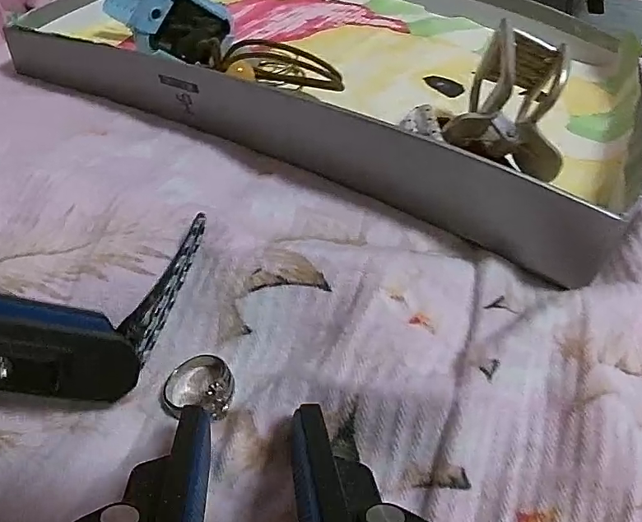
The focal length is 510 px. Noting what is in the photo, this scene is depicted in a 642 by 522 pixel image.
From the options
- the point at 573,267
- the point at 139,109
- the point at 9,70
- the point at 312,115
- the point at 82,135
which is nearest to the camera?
the point at 573,267

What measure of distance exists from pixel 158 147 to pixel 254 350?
0.108 metres

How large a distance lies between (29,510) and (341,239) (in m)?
0.122

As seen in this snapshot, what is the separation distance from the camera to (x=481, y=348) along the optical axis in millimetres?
128

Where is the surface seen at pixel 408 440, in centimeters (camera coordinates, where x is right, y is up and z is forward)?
(2.1, -4.1, 11.1)

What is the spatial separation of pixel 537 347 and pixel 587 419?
0.023 metres

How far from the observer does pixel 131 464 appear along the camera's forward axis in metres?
0.107

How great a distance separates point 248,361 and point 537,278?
4.03 inches

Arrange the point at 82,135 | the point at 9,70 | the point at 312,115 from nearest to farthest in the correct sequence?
the point at 312,115 → the point at 82,135 → the point at 9,70

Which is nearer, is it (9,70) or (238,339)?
(238,339)

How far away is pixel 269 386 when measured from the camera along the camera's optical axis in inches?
4.97

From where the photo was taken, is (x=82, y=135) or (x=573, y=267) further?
(x=82, y=135)

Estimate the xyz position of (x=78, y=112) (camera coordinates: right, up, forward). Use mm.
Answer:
(-117, 76, 222)

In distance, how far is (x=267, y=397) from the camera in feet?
0.407

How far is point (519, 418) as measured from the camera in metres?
0.112

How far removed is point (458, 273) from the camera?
0.521 ft

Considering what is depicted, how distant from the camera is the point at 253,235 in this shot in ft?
0.538

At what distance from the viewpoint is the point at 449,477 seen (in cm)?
10.6

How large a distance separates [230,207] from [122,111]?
96 millimetres

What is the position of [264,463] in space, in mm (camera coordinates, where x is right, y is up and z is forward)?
(-12, -47, 110)

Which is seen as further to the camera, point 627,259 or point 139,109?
point 139,109

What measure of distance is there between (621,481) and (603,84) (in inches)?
10.85

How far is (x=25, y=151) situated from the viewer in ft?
0.633
